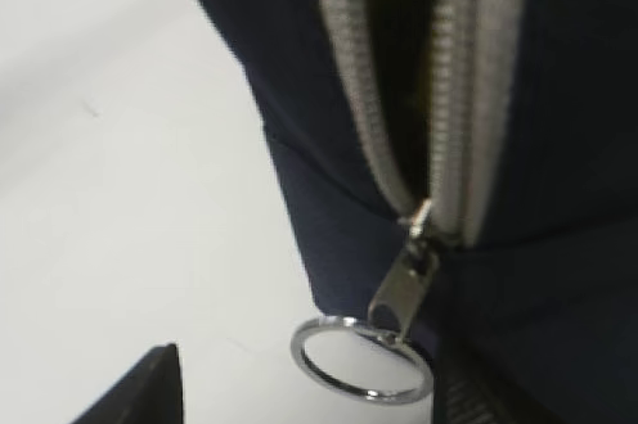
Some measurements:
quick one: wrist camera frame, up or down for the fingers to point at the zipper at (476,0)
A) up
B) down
A
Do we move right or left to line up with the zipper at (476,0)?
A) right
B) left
A
